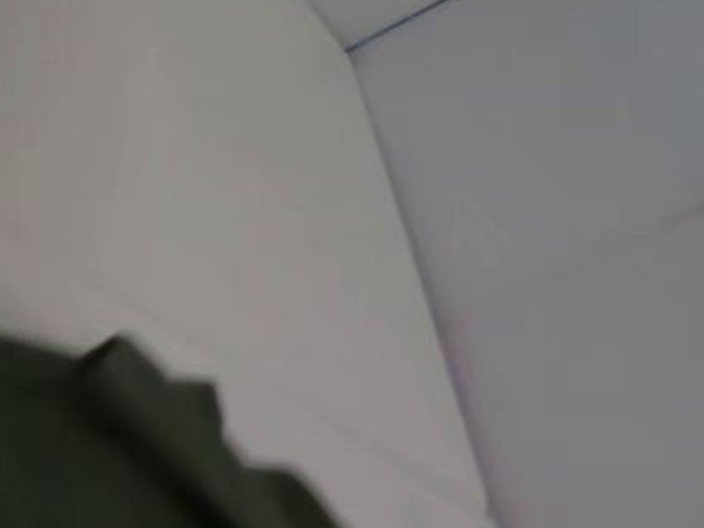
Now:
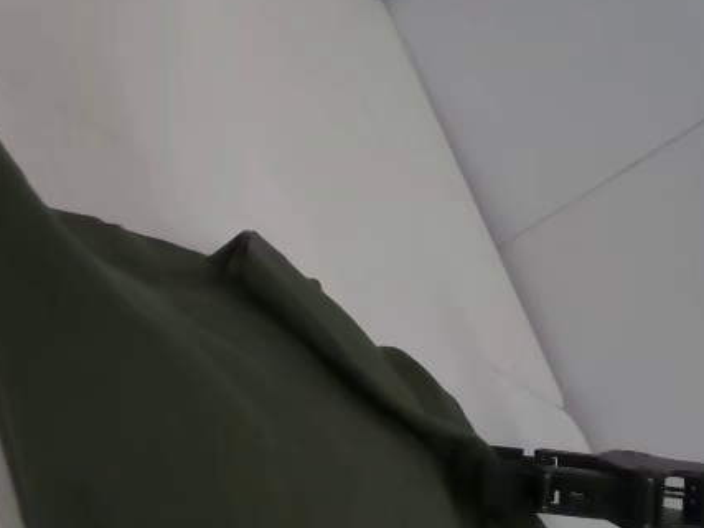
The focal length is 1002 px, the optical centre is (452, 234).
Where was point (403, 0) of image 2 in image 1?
[372, 63]
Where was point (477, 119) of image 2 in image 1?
[434, 194]
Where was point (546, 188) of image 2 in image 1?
[497, 277]
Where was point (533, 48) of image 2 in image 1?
[500, 128]
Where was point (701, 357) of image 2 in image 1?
[639, 480]
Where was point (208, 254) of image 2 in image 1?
[75, 358]
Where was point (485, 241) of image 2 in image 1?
[426, 326]
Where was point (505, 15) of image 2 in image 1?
[475, 90]
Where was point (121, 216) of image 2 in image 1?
out of view
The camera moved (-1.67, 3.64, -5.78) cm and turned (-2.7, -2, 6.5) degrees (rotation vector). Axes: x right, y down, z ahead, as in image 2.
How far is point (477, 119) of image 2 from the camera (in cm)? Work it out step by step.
Same point in image 1: (434, 194)
Lens distortion: small
Corrected for the turn = (434, 194) rotated by (2.7, 2, -6.5) degrees = (462, 147)
Disparity in y = 147 - 119 = 28 px
Pixels from centre = 147 - 234 = -87 px
Depth = (focal length × move down - pixels from centre × move ahead) / disparity = (1002 × 3.64 - (-87) × (-5.78)) / 28 = (3647.28 - 502.86) / 28 = 3144.42 / 28 = 112.3 cm
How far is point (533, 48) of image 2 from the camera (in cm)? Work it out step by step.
Same point in image 1: (500, 128)
Lens distortion: small
Corrected for the turn = (500, 128) rotated by (2.7, 2, -6.5) degrees = (520, 73)
Disparity in y = 73 - 48 = 25 px
Pixels from centre = 73 - 234 = -161 px
Depth = (focal length × move down - pixels from centre × move ahead) / disparity = (1002 × 3.64 - (-161) × (-5.78)) / 25 = (3647.28 - 930.58) / 25 = 2716.7 / 25 = 108.7 cm
